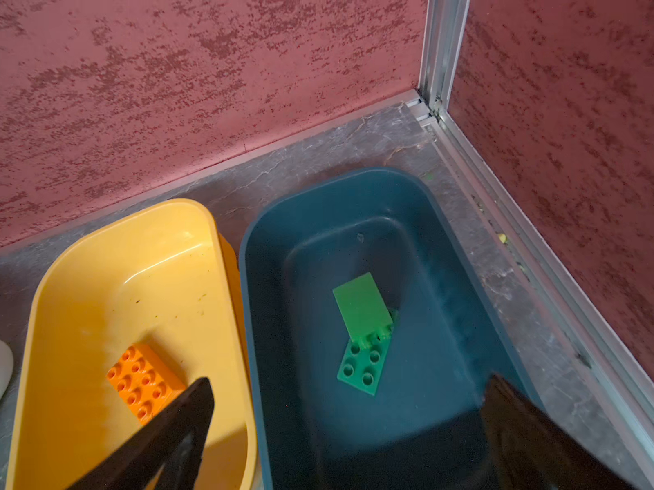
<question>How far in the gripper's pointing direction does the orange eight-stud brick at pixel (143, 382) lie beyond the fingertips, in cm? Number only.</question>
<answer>9.6</answer>
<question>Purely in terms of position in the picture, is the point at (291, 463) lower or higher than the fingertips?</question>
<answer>lower</answer>
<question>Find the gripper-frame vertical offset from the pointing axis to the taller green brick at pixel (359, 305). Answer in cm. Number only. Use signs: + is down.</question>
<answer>4.4</answer>
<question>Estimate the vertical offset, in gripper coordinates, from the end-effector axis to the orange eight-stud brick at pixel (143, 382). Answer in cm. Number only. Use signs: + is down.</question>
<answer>11.8</answer>
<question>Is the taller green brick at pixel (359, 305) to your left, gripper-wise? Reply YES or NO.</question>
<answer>NO</answer>
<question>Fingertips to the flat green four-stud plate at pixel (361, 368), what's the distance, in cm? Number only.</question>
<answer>13.1</answer>
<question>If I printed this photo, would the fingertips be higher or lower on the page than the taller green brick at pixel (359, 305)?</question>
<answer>lower</answer>
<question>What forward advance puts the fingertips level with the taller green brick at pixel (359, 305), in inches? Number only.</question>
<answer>3.8</answer>
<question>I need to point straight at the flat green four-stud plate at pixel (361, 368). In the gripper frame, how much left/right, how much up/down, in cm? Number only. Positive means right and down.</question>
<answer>(1.6, 9.6)</answer>
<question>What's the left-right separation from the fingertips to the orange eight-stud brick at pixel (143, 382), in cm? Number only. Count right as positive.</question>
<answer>-16.6</answer>
